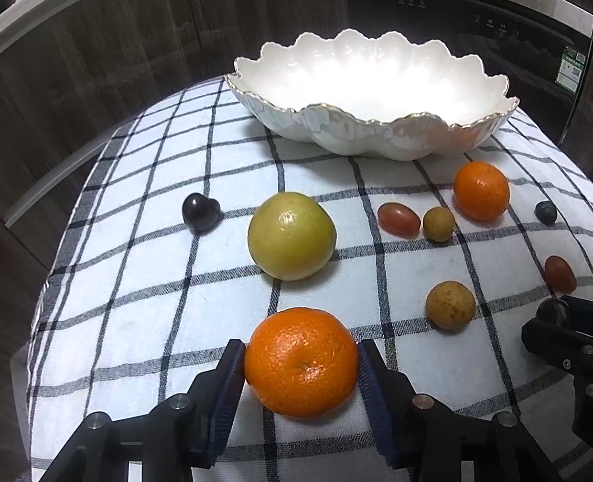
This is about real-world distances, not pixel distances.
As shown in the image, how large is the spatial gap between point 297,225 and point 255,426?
0.331 ft

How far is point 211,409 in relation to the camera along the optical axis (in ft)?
0.225

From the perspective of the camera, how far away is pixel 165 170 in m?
0.265

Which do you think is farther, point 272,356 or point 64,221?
point 64,221

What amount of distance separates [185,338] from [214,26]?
654 mm

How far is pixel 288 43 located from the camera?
63.9 centimetres

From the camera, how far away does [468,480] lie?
0.086 meters

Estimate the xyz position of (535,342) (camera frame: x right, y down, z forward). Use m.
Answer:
(0.127, 0.049, 0.110)

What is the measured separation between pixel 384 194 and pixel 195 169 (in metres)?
0.168

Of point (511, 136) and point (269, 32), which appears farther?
point (269, 32)

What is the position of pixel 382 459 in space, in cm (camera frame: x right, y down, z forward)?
(4.0, 9.8, 10.2)

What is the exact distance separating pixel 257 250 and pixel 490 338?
13.9 cm

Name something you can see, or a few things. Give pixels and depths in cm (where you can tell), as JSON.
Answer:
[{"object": "green apple", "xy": [291, 236], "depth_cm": 14.5}, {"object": "orange mandarin", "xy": [302, 361], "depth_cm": 9.5}, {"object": "black oven door", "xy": [495, 33]}, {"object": "white scalloped bowl", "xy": [400, 131], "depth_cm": 17.3}, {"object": "blueberry", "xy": [545, 212], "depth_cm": 17.3}]

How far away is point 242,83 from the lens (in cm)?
25.4

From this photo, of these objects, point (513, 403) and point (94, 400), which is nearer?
point (513, 403)

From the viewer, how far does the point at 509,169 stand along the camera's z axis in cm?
22.1

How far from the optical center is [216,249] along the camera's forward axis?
19.4cm

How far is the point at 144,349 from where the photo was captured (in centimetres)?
15.0
